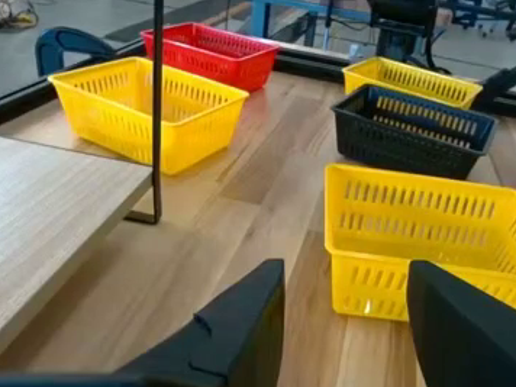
<question>Still short of the black basket at 403,132 after the jaws advance 10 centimetres straight ahead? Answer in JSON.</question>
<answer>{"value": true}</answer>
<question>Work out how far the yellow basket at 403,218 is from the camera's viewpoint. [centimeters] Answer in JSON.</question>
<answer>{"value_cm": 36.9}</answer>
<question>In image terms, is the black basket at 403,132 left of the end effector? Answer in JSON.</question>
<answer>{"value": false}</answer>
